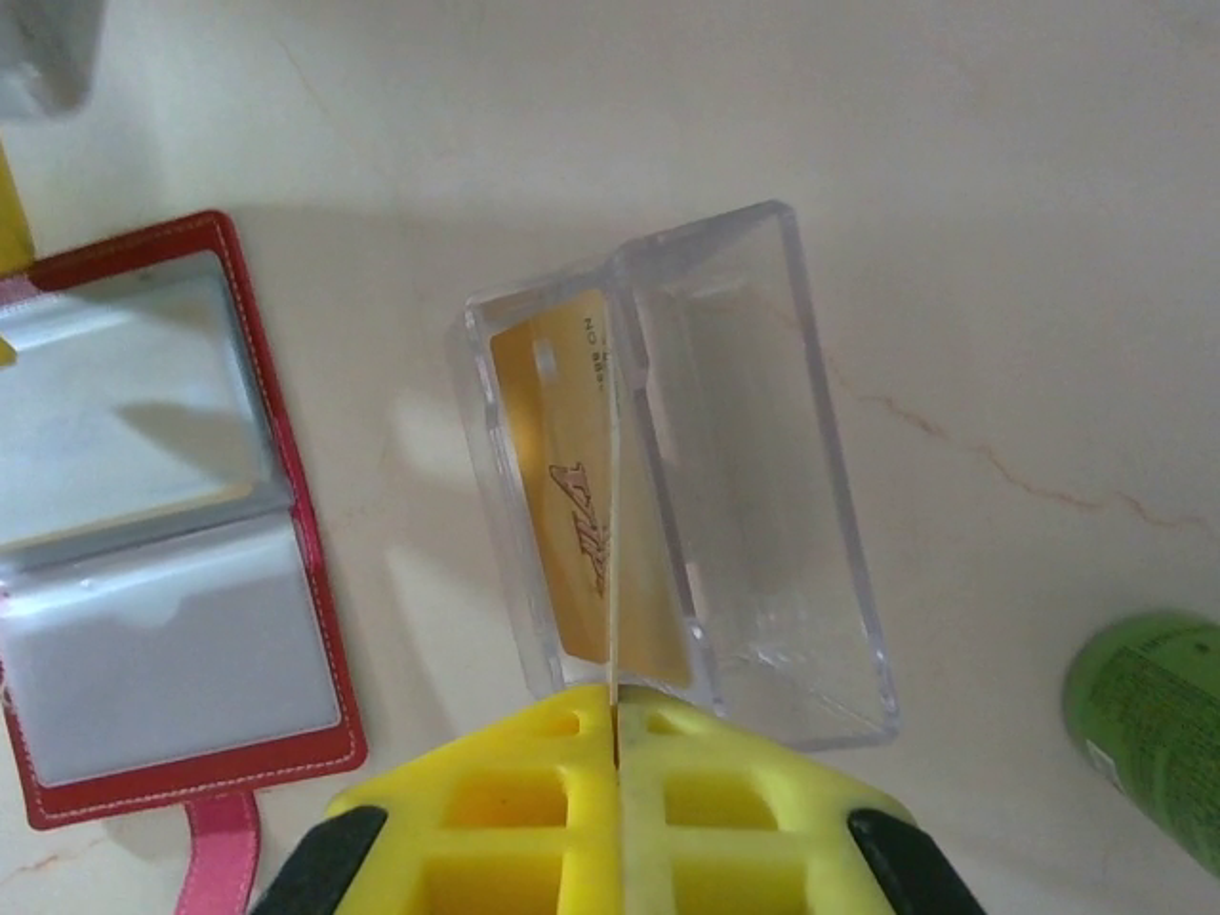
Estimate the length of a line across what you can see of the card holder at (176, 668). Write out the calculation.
Real size: about 15.4 cm
Edges: (79, 252), (200, 796)
Size in the image = sqrt((200 - 79)^2 + (796 - 252)^2) = 557 px
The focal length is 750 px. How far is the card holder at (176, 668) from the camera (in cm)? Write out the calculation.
Distance = focal length * real size / size in the image = 750 * 15.4 / 557 = 20.7 cm
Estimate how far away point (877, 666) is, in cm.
20.0
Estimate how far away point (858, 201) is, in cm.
19.0
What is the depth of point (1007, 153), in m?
0.19
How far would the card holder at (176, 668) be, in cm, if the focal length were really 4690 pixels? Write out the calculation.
Distance = focal length * real size / size in the image = 4690 * 15.4 / 557 = 129.7 cm
